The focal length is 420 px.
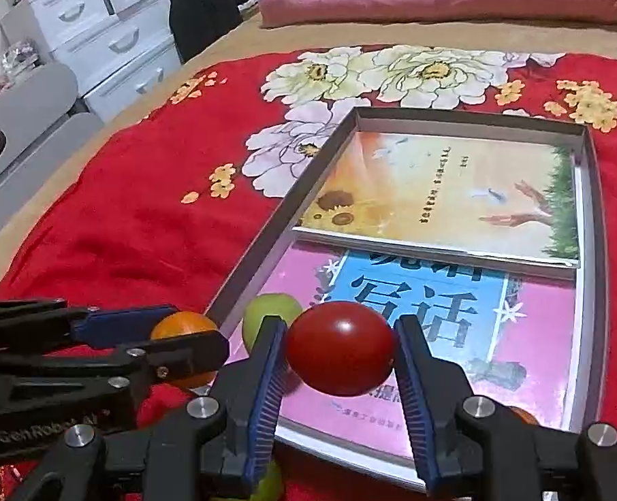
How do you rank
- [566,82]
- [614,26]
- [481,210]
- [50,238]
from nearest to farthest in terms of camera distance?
1. [481,210]
2. [566,82]
3. [50,238]
4. [614,26]

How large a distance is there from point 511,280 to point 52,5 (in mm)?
1456

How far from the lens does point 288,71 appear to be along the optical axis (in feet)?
1.705

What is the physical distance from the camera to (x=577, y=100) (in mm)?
335

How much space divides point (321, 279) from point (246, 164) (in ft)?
0.548

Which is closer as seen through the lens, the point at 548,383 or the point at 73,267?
the point at 548,383

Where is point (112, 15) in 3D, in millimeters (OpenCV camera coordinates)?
(-718, -810, 1193)

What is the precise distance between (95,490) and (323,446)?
166 millimetres

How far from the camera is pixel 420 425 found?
0.079 meters

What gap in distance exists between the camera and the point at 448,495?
0.067 meters

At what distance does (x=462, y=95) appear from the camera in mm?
394

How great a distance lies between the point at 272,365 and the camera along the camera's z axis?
9.9cm

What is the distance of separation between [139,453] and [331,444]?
0.510ft

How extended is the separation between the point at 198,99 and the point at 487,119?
398mm

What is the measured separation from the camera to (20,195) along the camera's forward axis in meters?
1.003

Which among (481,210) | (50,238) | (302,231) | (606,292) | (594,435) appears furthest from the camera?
(50,238)

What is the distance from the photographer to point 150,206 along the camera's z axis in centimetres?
39.2

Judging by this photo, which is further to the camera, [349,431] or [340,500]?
[349,431]

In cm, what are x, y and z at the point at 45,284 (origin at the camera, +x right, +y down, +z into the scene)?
(-26.2, 3.8, 35.7)

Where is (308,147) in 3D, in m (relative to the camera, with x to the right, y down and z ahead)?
(-0.001, -0.102, 0.406)

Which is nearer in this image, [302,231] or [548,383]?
[548,383]

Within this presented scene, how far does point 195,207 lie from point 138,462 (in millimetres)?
317

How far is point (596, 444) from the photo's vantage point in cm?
6.0
